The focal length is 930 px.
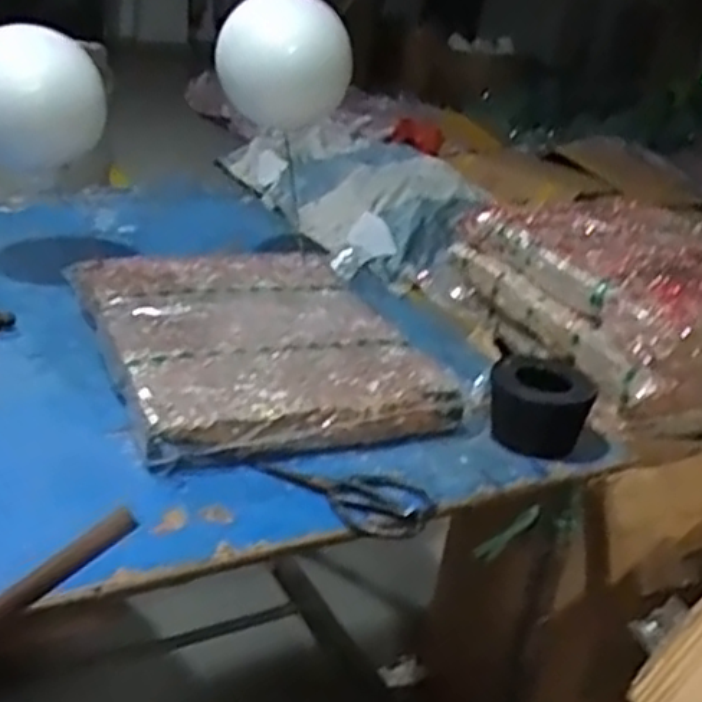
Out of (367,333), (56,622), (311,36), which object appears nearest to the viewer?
(367,333)

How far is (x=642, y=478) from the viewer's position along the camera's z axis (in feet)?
3.908

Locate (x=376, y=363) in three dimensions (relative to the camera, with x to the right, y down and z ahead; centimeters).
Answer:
(3.0, 1.4, 109.7)

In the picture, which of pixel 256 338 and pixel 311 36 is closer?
pixel 256 338

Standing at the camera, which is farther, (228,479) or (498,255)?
(498,255)

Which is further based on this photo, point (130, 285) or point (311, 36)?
point (311, 36)

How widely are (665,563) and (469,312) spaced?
505 millimetres

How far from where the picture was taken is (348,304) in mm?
1289

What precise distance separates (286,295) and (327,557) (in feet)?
2.555

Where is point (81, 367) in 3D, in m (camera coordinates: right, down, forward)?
(-0.324, 0.020, 1.130)

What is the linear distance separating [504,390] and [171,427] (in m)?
0.375

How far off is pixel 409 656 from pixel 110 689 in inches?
20.98

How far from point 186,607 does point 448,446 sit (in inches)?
36.30

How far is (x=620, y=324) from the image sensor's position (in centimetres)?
119.3

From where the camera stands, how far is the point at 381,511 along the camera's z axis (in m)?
0.904

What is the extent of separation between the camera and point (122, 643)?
68.25 inches

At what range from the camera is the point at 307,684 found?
1.593 metres

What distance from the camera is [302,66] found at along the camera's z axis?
1.463 metres

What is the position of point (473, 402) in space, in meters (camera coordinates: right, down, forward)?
(0.146, 0.060, 1.093)

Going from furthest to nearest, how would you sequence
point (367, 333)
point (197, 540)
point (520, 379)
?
point (367, 333), point (520, 379), point (197, 540)

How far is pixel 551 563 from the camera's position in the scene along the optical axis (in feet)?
3.692

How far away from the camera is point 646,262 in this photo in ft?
4.407

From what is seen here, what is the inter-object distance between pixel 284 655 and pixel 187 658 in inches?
6.69
